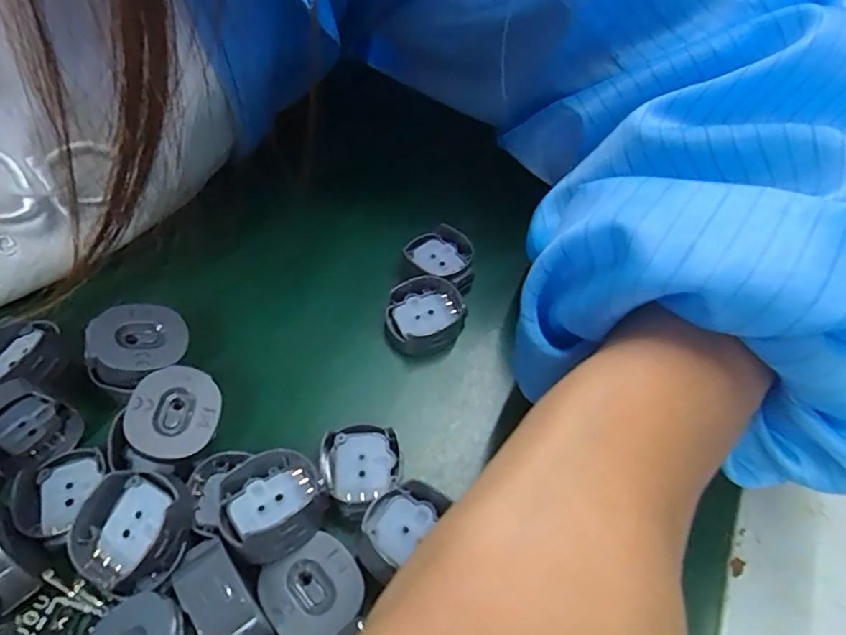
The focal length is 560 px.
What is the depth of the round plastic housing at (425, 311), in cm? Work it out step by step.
Opposite edges: (425, 275), (425, 357)
Real size ≈ 3.0 cm
Size in pixels = 357 − 275 = 82 px
Distance = focal length × real size / size in pixels = 560 × 3.0 / 82 = 20.5 cm
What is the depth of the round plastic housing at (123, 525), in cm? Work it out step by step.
Opposite edges: (68, 533), (189, 532)
Real size ≈ 3.3 cm
Size in pixels = √((189 − 68)² + (533 − 532)²) = 121 px
Distance = focal length × real size / size in pixels = 560 × 3.3 / 121 = 15.3 cm
